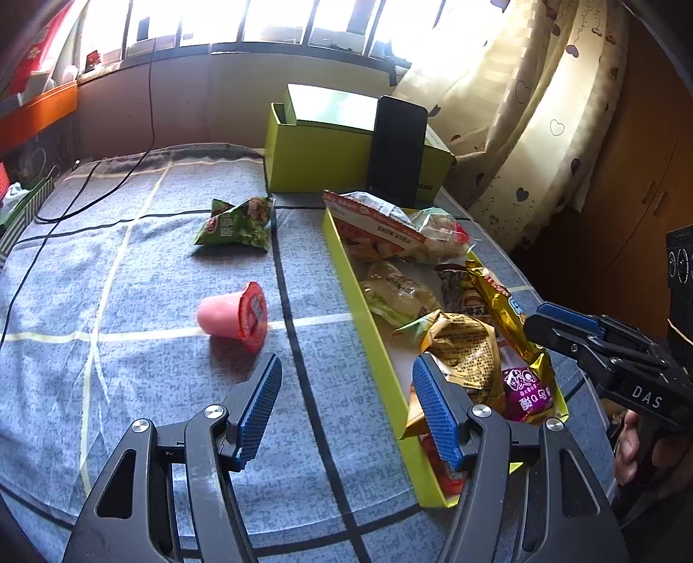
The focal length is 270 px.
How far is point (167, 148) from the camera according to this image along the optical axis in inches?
13.03

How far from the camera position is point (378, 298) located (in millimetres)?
209

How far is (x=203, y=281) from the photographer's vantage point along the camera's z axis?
0.20m

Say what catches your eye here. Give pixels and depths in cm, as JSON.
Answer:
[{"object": "blue patterned cloth", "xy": [130, 303], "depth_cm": 16.9}, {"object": "gold bag", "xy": [464, 351], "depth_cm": 14.7}, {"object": "green packet", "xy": [236, 223], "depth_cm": 23.1}, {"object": "pink jelly cup", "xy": [232, 315], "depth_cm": 15.2}]

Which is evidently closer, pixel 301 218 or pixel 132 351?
pixel 132 351

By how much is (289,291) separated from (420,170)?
9.82 inches

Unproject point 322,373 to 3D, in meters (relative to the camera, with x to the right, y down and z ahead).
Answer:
(-0.015, 0.057, 0.178)

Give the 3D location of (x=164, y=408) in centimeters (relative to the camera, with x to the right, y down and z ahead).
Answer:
(-11.5, 7.5, 13.0)

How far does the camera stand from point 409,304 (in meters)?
0.21

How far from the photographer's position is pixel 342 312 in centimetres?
22.0

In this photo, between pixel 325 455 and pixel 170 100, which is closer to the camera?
pixel 325 455

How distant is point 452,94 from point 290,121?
47.4 centimetres

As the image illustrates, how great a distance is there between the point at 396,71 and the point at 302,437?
26.78 inches

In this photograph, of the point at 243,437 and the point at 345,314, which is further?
the point at 345,314

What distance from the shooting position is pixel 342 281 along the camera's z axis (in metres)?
0.23

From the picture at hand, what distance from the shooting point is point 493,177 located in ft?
2.13

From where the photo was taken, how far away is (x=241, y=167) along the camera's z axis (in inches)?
13.69

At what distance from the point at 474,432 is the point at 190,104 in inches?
25.76
